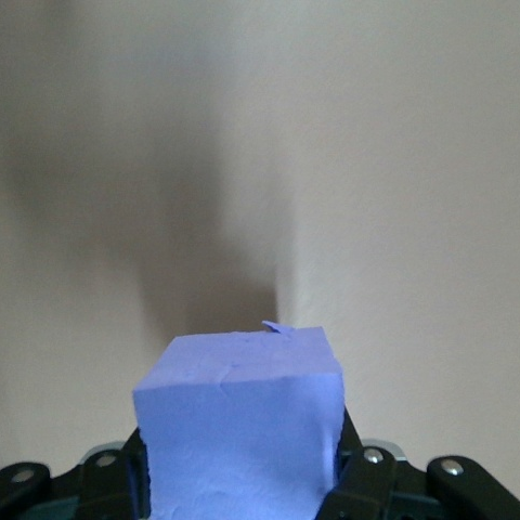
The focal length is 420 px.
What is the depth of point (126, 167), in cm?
22.2
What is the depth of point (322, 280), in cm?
24.2
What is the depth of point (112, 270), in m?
0.23
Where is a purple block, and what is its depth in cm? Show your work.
Position in the image: (239, 411)
Edge pixels: (138, 421), (342, 421)
Apparent span = 342 - 138 = 204 px
True span: about 5.7 cm
Distance = focal length * true span / apparent span = 420 * 5.7 / 204 = 11.7 cm
